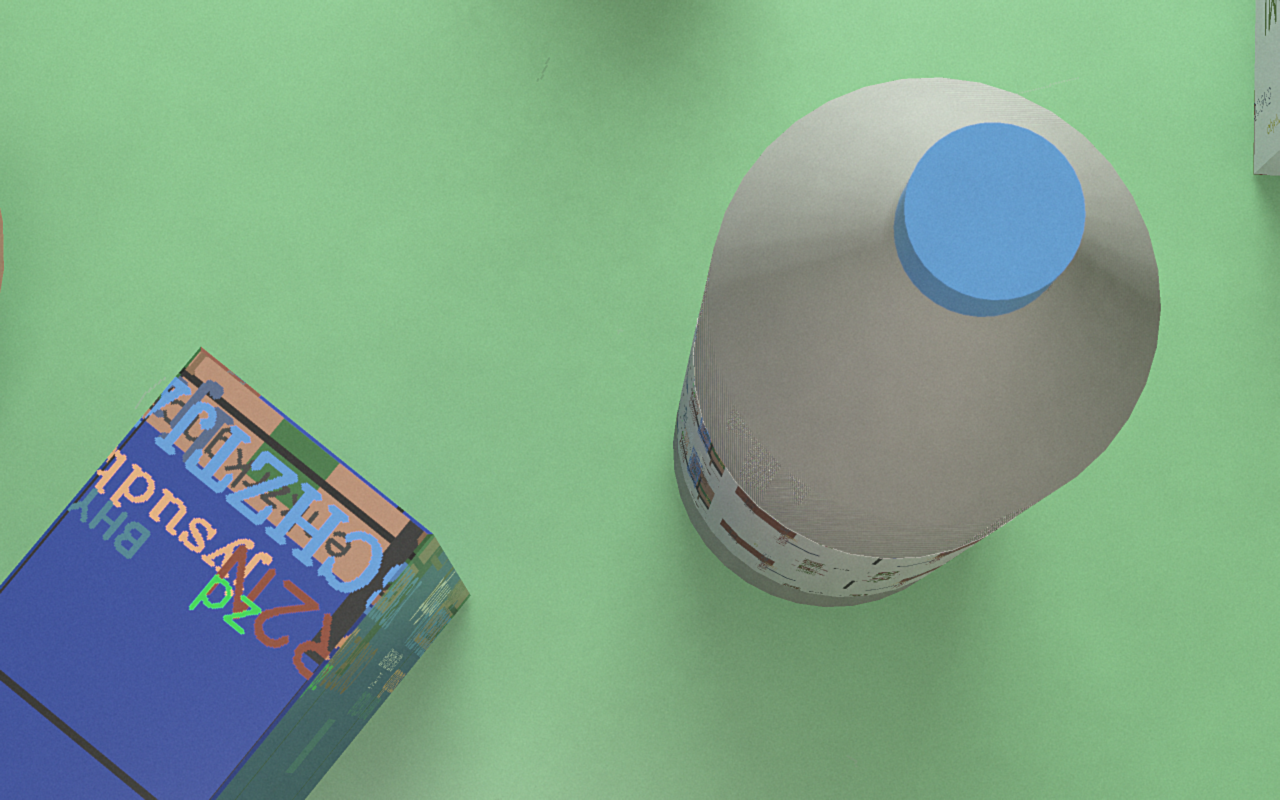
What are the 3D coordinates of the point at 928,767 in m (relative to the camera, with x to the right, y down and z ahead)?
(0.079, 0.101, 0.739)

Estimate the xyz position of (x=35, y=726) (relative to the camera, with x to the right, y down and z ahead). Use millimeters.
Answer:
(-126, 68, 559)

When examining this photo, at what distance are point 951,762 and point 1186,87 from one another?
20.4 cm

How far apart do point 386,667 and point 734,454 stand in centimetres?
15.0

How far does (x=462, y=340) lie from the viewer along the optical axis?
2.473ft

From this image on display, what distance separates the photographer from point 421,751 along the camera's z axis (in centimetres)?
73.7

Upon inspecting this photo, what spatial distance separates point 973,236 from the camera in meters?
0.443

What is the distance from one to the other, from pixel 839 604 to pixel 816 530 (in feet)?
0.550

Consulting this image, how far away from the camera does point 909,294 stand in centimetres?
46.3

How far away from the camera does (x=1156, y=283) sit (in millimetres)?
520

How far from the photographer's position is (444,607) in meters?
0.701

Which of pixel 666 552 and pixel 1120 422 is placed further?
pixel 666 552

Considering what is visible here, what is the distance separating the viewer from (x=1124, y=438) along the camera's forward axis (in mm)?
753

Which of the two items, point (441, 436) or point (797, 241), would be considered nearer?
point (797, 241)

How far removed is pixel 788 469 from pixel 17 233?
319 mm

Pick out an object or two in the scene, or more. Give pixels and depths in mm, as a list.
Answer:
- bottle [908,337]: 472 mm

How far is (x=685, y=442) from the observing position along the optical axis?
671 millimetres

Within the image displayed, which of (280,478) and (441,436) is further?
(441,436)
